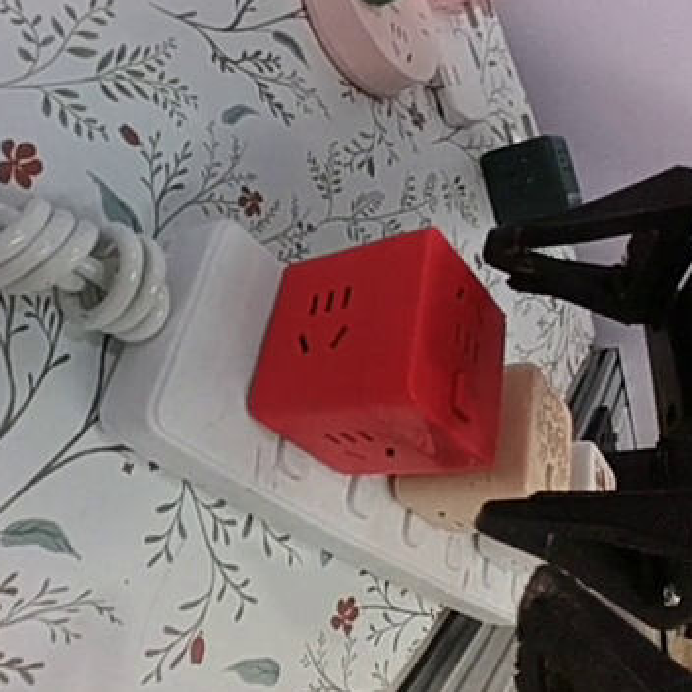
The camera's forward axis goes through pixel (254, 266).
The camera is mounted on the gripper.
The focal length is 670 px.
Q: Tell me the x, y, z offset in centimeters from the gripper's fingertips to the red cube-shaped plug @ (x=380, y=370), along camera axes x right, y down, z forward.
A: (3.4, -2.5, 8.5)
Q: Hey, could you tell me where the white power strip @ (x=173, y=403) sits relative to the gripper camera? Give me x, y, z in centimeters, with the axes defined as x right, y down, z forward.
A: (-2.3, 3.9, 18.6)
